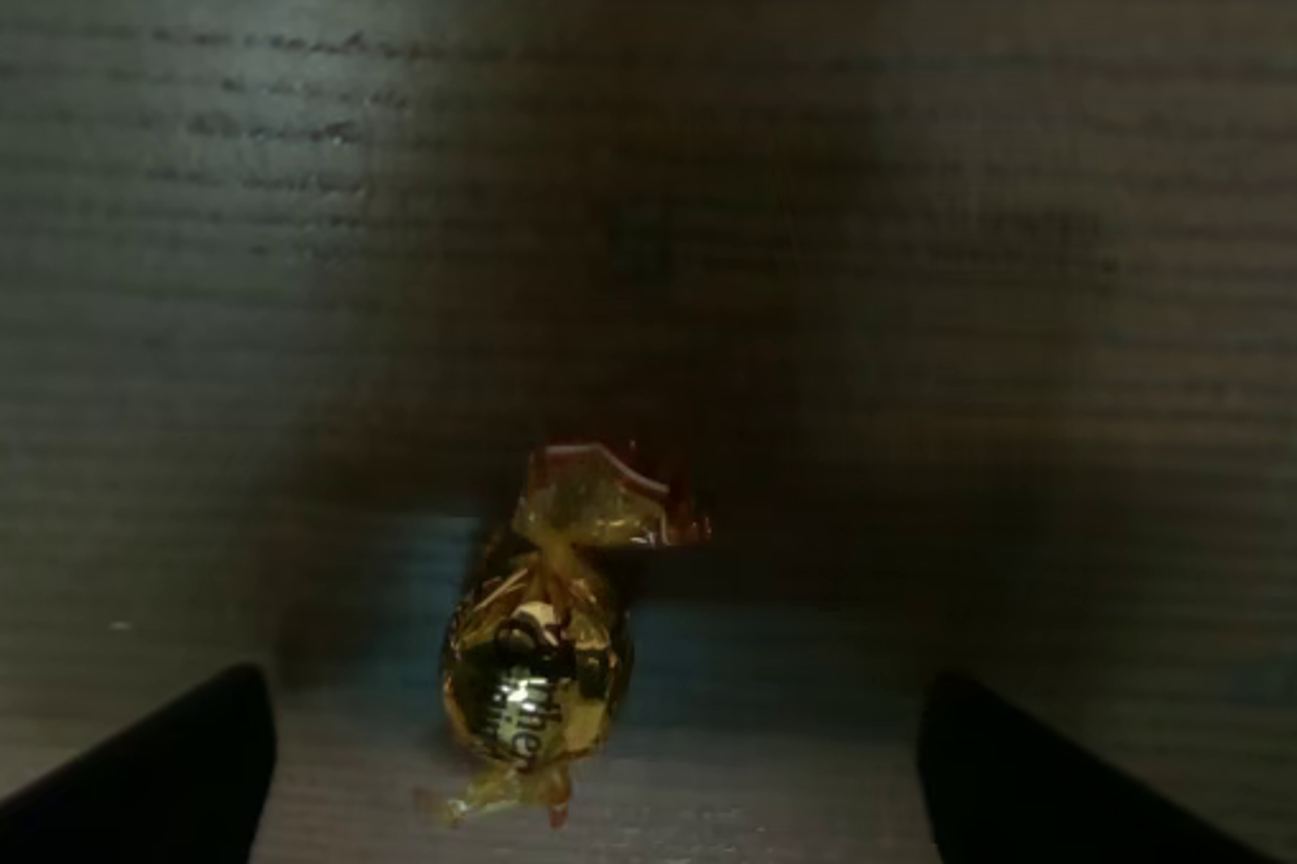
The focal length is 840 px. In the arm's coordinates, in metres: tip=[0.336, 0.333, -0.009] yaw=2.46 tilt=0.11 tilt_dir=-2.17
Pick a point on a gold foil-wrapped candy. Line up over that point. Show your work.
Gold foil-wrapped candy: at (536, 640)
Where the gripper would land: (607, 669)
Error right in the picture ≈ -0.008 m
Error up in the picture ≈ 0.012 m
Picture right, in the arm's axes = (cos(yaw), sin(yaw)) = (cos(2.46), sin(2.46)) = (-0.777, 0.630)
Picture up, in the arm's axes = (-sin(yaw), cos(yaw)) = (-0.630, -0.777)
Move = error right * picture right + error up * picture up = -0.008 * (-0.777, 0.630) + 0.012 * (-0.630, -0.777) = (-0.001, -0.014) m
Goal = tip + move = (0.336, 0.333) + (-0.001, -0.014) = (0.335, 0.319) m
Distance to move = sqrt((-0.001)^2 + (-0.014)^2) = 0.014 m
Lined up before moving (within 0.02 m)? 0.014 < 0.02, so yes
